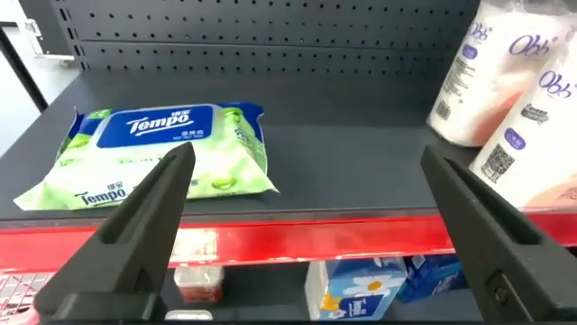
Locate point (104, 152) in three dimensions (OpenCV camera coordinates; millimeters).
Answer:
(-153, -12, 246)

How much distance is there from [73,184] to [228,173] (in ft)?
0.407

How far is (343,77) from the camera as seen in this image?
0.533m

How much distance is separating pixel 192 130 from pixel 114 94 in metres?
0.236

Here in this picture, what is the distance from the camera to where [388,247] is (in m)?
0.294

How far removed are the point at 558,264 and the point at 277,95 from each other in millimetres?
432

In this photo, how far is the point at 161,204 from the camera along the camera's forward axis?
0.314 ft

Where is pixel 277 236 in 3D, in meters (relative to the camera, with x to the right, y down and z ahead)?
(-0.009, 0.065, 0.276)

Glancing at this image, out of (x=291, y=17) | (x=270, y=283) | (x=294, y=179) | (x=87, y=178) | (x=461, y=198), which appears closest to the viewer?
(x=461, y=198)

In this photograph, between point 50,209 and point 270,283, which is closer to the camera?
point 50,209

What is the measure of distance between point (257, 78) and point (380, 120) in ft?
0.726

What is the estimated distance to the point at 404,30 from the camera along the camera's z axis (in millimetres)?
488

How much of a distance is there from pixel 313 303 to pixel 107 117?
1.680ft

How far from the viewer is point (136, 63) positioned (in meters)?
0.486

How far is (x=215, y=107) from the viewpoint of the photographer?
0.300 metres

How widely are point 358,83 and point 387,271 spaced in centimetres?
33.1

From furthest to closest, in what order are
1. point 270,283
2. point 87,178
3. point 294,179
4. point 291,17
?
1. point 270,283
2. point 291,17
3. point 294,179
4. point 87,178

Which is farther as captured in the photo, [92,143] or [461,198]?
[92,143]

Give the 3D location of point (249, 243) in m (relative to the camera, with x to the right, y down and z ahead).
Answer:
(-0.035, 0.071, 0.272)

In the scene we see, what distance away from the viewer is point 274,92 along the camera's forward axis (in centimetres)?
48.0

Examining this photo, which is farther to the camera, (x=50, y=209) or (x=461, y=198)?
(x=50, y=209)

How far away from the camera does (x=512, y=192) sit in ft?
1.025

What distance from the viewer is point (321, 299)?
0.545 meters
